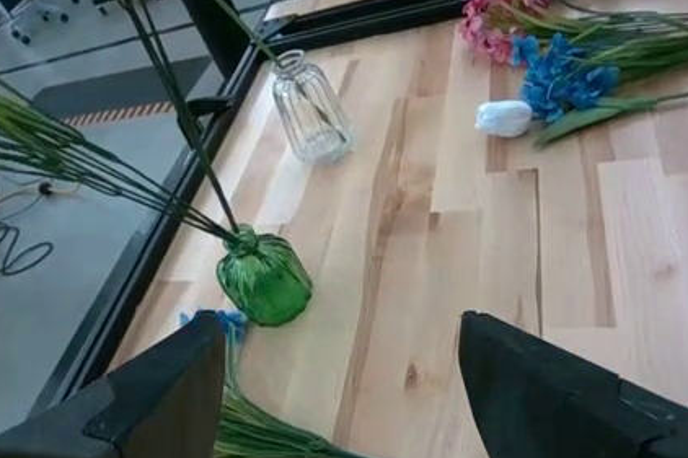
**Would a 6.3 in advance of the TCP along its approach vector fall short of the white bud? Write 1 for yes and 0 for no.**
1

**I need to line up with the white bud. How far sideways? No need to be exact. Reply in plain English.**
The side offset from the fingertips to the white bud works out to 7 in right.

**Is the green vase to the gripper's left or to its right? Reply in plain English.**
To line up with the green vase, the gripper must shift left.

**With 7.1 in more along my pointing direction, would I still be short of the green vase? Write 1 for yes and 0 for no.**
1

